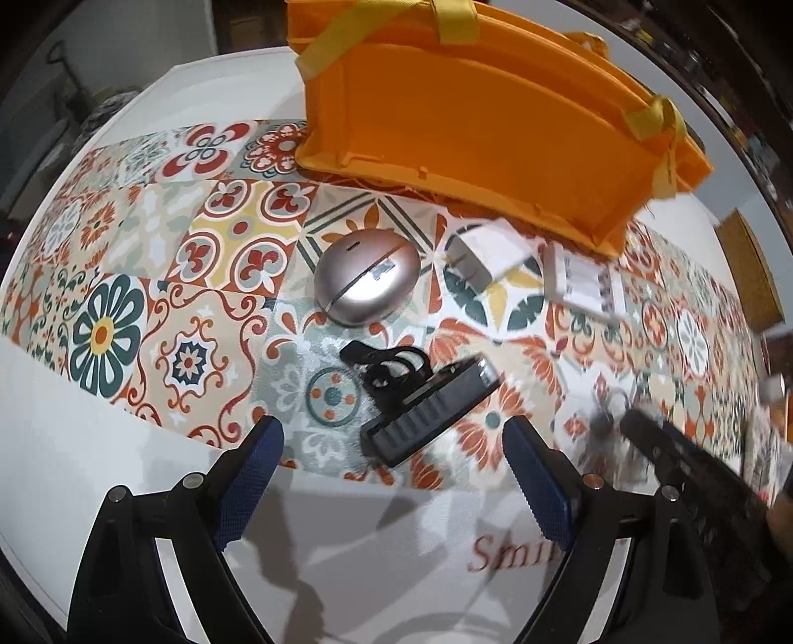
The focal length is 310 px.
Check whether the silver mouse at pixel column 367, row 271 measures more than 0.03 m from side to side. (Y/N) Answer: Y
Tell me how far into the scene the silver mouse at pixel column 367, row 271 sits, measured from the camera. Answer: It's 153 mm away.
